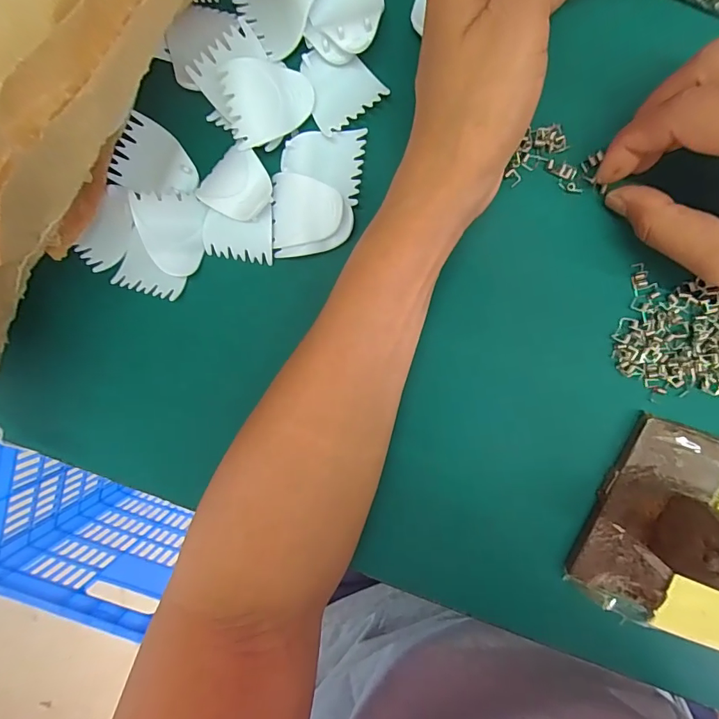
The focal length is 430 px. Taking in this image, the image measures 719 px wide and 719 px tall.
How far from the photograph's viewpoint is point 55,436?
0.274 metres

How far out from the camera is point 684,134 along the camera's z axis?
171 millimetres

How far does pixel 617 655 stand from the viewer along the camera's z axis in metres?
0.241

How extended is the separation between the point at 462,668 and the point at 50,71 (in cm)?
36.8

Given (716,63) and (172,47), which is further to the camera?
(172,47)

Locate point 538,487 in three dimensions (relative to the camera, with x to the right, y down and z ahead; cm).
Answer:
(10.5, 7.5, 25.2)

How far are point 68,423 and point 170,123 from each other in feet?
0.641

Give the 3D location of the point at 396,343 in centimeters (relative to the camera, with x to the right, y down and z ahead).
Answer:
(1.8, -0.8, 20.6)

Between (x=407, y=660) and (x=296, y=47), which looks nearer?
(x=296, y=47)

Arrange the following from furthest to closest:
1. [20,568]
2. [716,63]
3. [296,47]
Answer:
[20,568] > [296,47] > [716,63]

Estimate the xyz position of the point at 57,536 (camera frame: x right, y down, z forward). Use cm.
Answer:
(-57.5, 33.7, 81.6)

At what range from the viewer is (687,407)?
0.750ft

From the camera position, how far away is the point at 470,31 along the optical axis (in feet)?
0.524

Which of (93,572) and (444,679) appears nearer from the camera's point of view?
(444,679)

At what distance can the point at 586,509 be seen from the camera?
24.2 cm

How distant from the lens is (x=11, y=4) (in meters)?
0.167

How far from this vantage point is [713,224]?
18.5 cm

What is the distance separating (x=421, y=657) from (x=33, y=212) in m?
0.320

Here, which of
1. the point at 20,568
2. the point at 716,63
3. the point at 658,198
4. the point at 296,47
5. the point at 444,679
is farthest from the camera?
the point at 20,568

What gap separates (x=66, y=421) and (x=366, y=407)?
0.679 ft

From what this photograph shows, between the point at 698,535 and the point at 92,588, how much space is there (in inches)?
32.76

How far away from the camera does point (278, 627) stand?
0.201 meters

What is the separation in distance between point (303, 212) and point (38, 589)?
0.801m
